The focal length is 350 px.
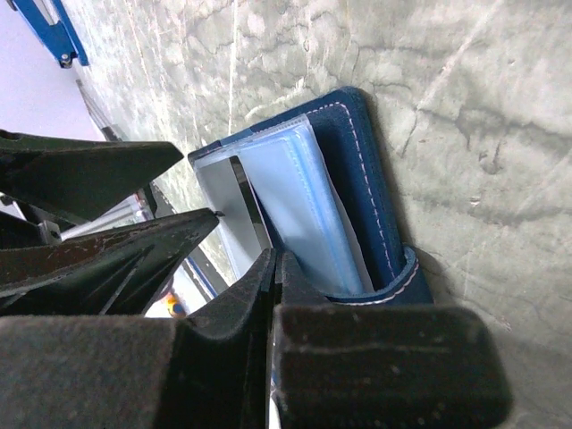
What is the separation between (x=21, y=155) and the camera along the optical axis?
6.46 inches

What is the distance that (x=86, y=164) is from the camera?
0.18 m

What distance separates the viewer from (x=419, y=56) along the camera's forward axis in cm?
6.8

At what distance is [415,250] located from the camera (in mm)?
91

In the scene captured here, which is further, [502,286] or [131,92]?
[131,92]

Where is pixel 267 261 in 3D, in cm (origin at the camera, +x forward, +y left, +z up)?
(12.7, 0.9, -1.8)

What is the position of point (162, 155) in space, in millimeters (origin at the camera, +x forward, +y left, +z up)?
(206, 77, 33)

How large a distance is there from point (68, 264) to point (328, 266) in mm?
101

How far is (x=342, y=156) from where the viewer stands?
91mm

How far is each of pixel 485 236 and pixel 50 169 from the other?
0.20m

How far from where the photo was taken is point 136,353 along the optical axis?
1.19 inches

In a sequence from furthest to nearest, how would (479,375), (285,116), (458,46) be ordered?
1. (285,116)
2. (458,46)
3. (479,375)

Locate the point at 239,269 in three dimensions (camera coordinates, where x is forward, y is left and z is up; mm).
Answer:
(213, 33, -35)

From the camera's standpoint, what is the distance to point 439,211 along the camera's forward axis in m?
0.08

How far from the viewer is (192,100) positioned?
0.609ft

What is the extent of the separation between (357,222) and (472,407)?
67mm

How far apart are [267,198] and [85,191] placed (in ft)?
0.40

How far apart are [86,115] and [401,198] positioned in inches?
31.20

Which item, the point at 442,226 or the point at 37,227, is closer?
the point at 442,226

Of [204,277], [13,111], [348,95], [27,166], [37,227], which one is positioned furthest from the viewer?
[13,111]

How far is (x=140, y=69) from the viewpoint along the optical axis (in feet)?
0.81

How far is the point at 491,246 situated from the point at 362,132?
1.48 inches
